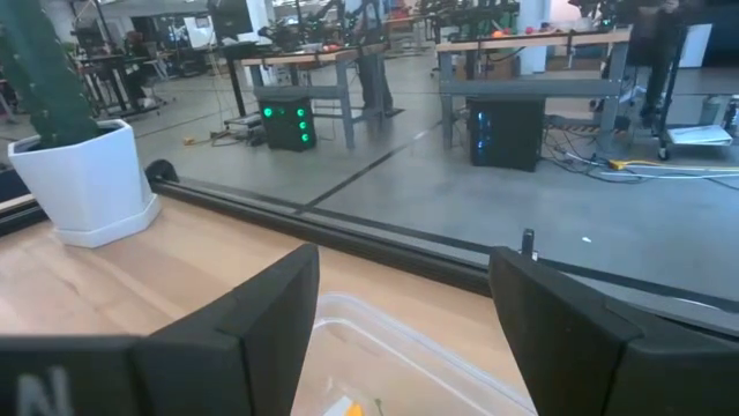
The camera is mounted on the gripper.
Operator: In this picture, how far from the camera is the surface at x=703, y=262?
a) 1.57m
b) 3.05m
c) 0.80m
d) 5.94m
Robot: a) 1.57m
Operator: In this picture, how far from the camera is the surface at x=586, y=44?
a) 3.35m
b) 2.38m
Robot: b) 2.38m
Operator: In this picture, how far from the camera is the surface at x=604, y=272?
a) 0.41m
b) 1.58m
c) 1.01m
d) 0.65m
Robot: b) 1.58m
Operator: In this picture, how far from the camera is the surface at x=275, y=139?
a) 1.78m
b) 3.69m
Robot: b) 3.69m
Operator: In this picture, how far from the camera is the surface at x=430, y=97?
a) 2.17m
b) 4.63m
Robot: b) 4.63m
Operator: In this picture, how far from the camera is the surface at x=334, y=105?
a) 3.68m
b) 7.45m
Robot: a) 3.68m
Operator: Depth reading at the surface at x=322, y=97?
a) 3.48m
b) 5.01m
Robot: a) 3.48m
